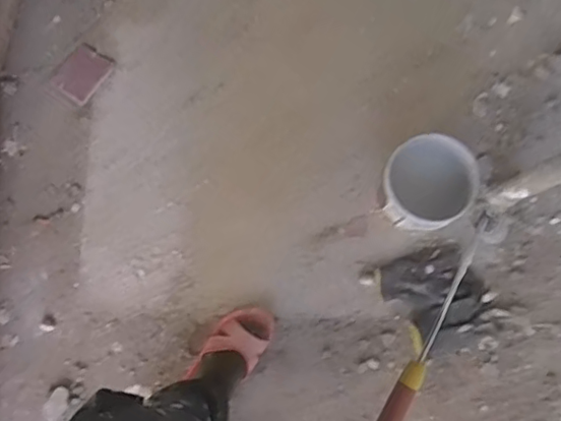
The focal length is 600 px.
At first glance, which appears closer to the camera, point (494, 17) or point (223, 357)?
point (223, 357)

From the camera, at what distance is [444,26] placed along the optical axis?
1.452 metres

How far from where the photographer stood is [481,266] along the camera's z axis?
4.344 ft

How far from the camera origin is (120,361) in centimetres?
131.6

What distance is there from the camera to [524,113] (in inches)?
55.48

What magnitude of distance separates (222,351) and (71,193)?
0.505 meters

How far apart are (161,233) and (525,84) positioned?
0.927m

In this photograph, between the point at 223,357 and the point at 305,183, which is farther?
the point at 305,183

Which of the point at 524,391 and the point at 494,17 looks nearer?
the point at 524,391

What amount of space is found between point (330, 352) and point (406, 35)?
773mm

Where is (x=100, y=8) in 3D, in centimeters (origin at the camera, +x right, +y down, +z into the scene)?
(-44.4, -49.6, 147.5)

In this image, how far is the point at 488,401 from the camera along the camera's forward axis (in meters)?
1.309

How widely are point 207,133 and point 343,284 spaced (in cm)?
47.3

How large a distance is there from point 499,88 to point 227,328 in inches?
33.26

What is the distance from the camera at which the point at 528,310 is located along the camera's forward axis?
132.8cm

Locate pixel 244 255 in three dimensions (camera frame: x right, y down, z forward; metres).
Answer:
(-0.082, 0.102, 1.356)

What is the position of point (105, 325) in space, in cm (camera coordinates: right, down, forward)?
(-38.9, 25.6, 133.0)

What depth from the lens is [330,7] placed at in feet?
4.858

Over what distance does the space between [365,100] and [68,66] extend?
72.0 cm

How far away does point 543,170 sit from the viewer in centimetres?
108.8

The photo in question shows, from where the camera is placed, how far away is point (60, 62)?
4.776 feet
